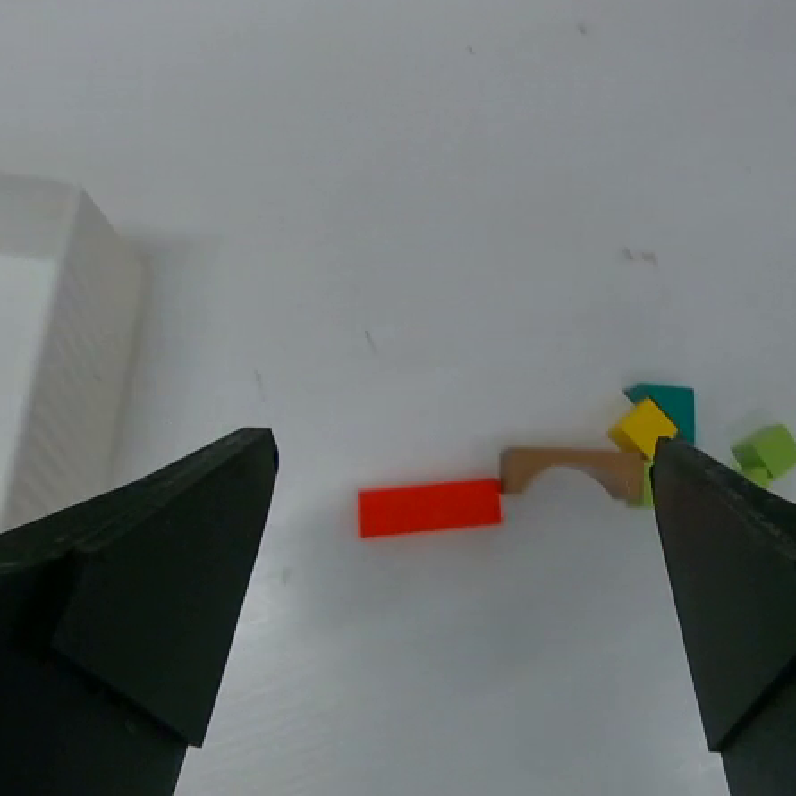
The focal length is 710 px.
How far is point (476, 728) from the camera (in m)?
0.356
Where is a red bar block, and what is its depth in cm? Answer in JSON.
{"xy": [473, 501], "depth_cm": 37.1}
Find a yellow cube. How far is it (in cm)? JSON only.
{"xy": [648, 424], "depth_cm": 38.8}
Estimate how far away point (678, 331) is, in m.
0.432
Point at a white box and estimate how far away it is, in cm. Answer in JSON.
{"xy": [27, 281], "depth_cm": 37.0}
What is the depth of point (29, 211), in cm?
32.6
